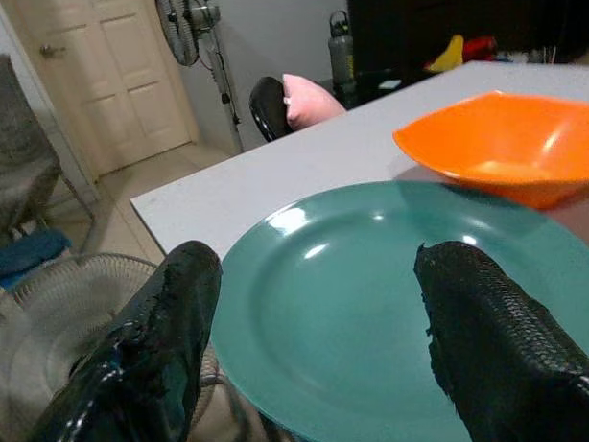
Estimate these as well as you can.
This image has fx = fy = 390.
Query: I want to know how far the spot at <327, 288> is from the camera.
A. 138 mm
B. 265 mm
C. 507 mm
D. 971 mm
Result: B.
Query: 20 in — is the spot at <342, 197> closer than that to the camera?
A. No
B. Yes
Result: B.
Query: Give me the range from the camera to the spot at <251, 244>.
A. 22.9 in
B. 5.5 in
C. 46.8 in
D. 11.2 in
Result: D.
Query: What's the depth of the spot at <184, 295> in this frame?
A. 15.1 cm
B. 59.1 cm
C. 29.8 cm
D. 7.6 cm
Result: D.
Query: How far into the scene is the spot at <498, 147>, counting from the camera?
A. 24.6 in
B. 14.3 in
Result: B.
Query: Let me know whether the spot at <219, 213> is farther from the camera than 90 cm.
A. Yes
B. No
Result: B.
